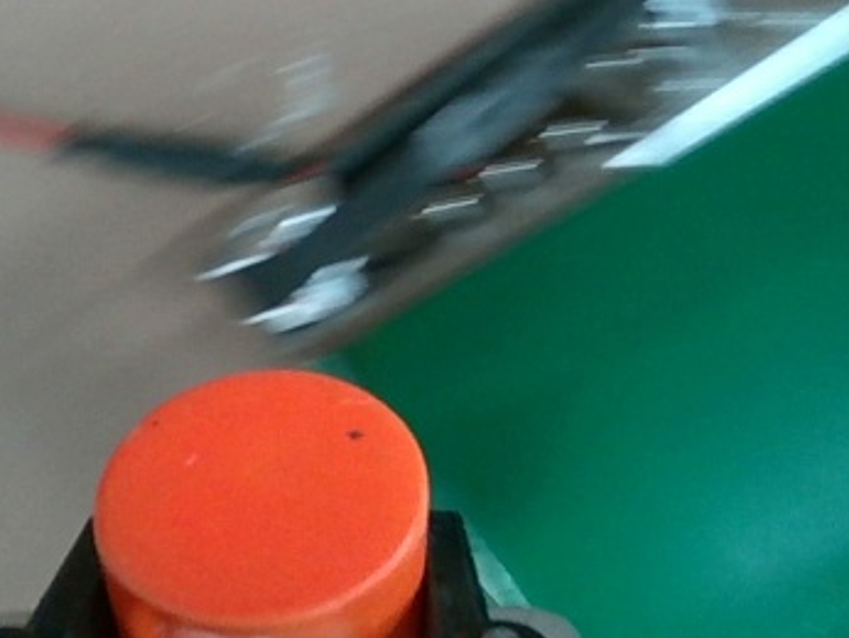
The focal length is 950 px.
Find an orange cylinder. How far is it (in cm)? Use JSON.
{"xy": [261, 511], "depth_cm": 12.5}
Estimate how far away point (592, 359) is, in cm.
20.3
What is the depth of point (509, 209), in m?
0.196
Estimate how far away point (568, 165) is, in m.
0.196
